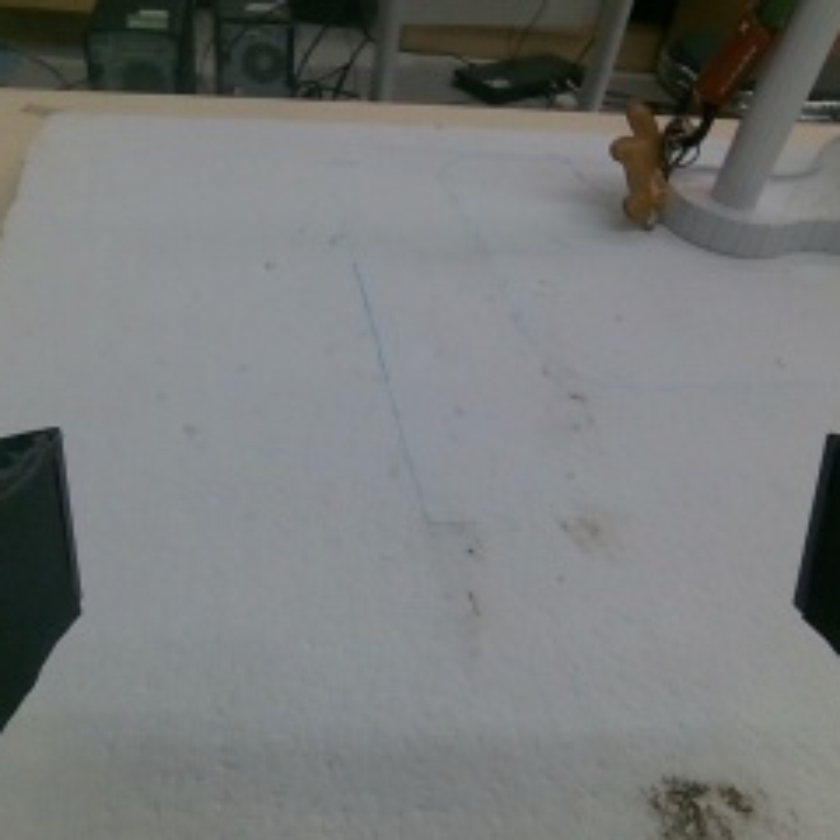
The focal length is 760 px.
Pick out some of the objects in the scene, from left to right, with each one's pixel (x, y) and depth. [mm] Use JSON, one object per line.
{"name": "black electronic device", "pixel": [540, 75], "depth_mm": 2250}
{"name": "brown wooden figure", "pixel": [642, 159], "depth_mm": 326}

